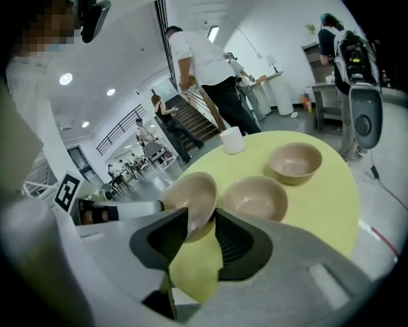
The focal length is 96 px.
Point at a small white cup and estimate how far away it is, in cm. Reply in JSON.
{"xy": [231, 140], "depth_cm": 34.8}
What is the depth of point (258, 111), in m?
1.694
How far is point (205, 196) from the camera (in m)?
0.143
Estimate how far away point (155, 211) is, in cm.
11.2
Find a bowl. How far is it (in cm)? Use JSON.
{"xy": [191, 199], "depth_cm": 15.0}
